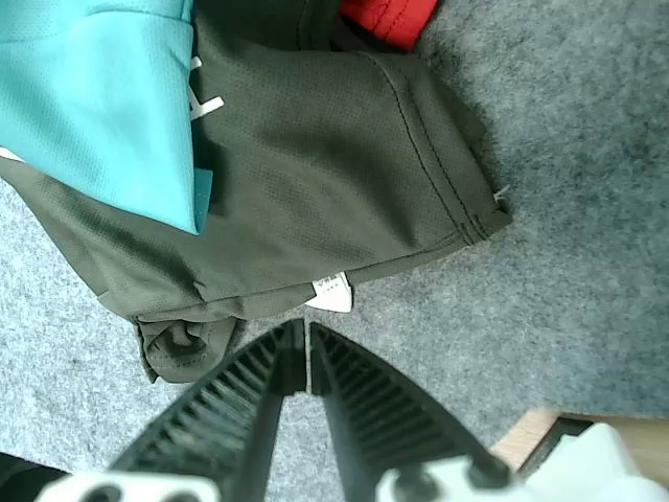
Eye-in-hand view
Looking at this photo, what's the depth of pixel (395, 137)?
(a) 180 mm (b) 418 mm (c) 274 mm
a
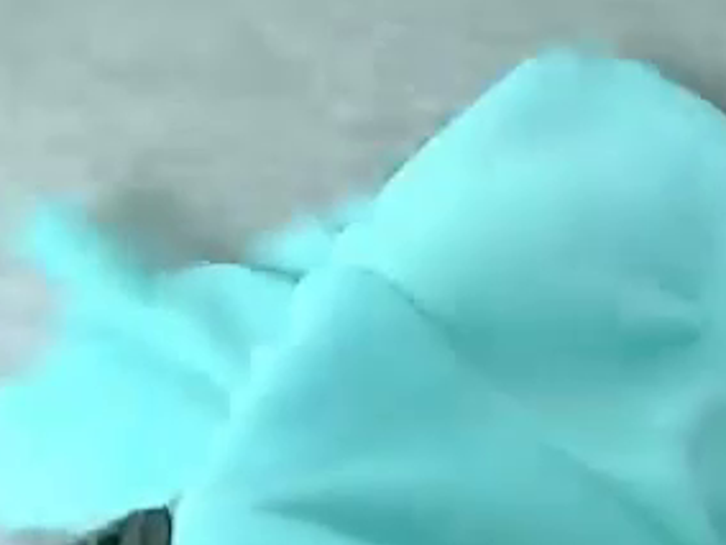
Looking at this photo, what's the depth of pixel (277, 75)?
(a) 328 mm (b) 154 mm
a
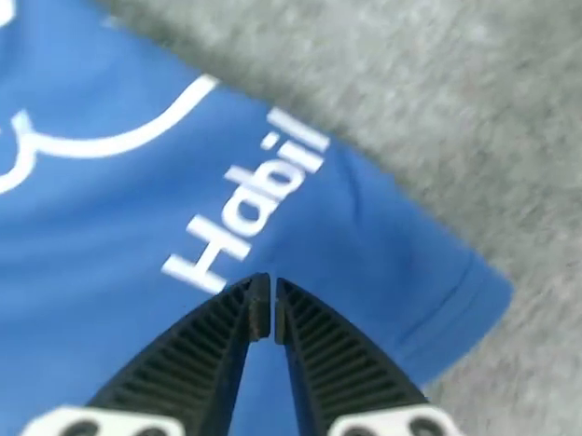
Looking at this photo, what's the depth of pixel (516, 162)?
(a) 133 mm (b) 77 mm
a
